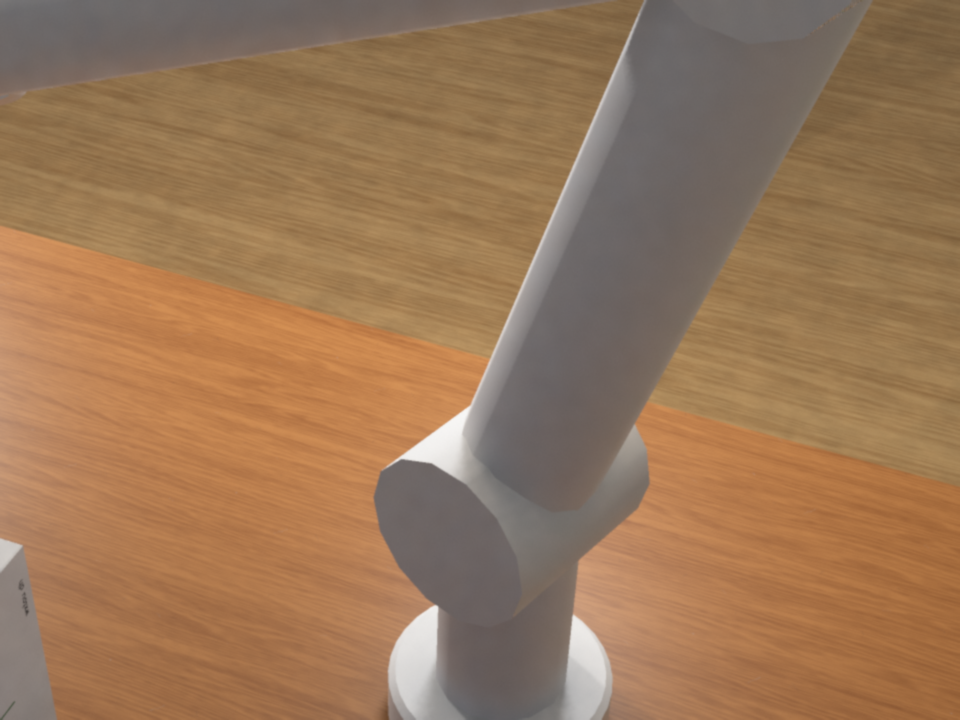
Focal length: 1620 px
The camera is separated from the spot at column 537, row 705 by 889 mm.
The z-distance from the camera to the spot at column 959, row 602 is 1018 mm.
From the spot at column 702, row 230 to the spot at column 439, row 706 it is 372 mm.
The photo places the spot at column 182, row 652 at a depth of 963 mm.
